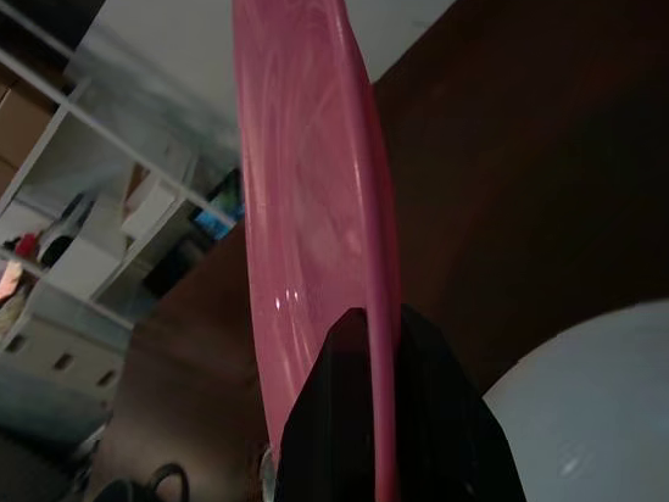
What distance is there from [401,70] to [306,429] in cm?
46.7

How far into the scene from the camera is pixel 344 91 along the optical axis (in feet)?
0.238

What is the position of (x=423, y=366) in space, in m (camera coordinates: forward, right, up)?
(0.075, 0.013, -0.017)

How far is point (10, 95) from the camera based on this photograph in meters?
1.121

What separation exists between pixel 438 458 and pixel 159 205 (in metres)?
1.276

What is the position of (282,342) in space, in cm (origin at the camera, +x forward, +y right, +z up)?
(19.9, -2.1, -3.7)

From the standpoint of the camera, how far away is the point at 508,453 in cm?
6.9

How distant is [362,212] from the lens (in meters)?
0.073

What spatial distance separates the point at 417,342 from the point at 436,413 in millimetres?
13

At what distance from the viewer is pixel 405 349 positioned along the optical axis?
81 millimetres

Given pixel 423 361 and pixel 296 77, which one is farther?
pixel 296 77

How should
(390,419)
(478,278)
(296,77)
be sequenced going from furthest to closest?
(478,278)
(296,77)
(390,419)

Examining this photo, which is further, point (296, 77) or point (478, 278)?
point (478, 278)

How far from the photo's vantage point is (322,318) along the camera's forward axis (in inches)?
6.57

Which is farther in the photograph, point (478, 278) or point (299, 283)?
point (478, 278)

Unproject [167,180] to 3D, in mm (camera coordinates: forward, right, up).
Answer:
(1202, -406, 171)

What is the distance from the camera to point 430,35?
474 mm

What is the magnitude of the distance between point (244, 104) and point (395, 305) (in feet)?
0.466

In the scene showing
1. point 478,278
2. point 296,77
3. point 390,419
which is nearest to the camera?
point 390,419

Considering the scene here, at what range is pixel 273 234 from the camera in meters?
0.200

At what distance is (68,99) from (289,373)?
3.843 ft

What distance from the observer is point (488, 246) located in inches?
10.65

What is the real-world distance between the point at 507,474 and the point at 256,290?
16.3cm
